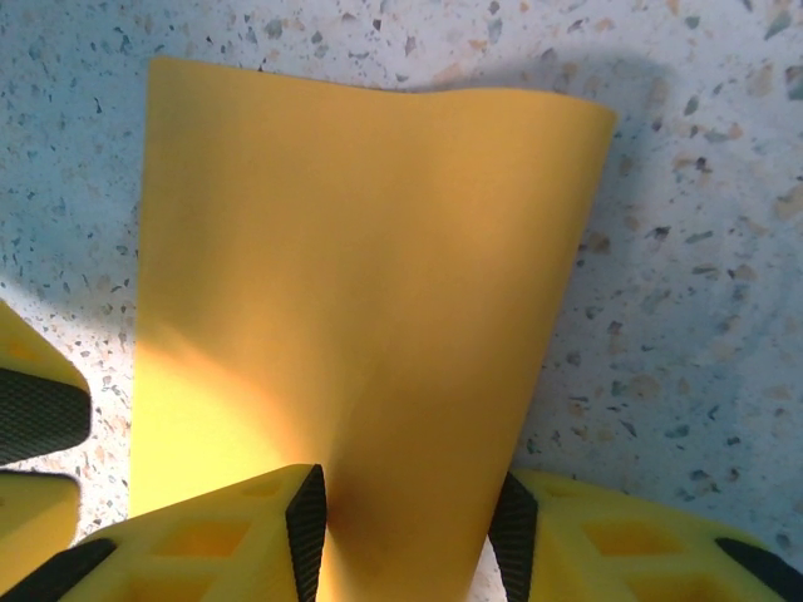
(1) End effector frame, image vertical: up or down toward the thin orange-yellow paper sheet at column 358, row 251?
Solution: up
(2) Please estimate how far the thin orange-yellow paper sheet lies ahead of the gripper tips along its pointing axis. Answer in cm.
Solution: 1.6 centimetres
(3) State the lateral offset of the thin orange-yellow paper sheet with respect to the gripper tips. Answer in cm.
Solution: 1.0 centimetres left
